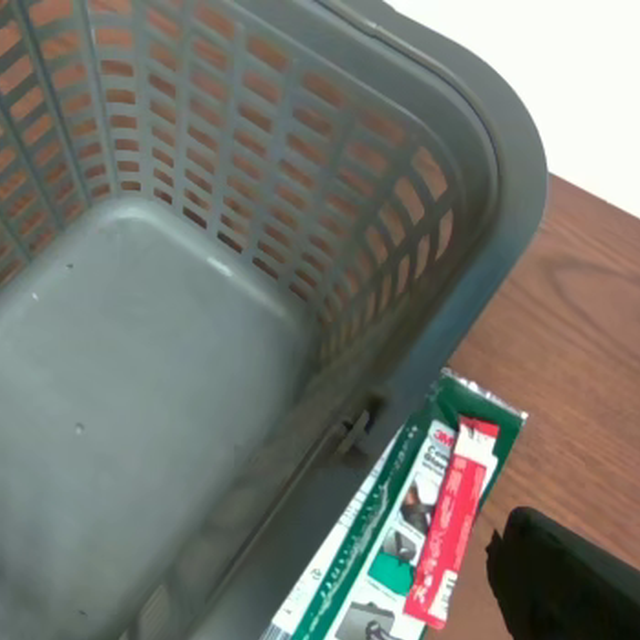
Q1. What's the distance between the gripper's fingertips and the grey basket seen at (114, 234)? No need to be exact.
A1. ~17 inches

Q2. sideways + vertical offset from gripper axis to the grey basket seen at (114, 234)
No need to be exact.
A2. left 4 inches, down 3 inches

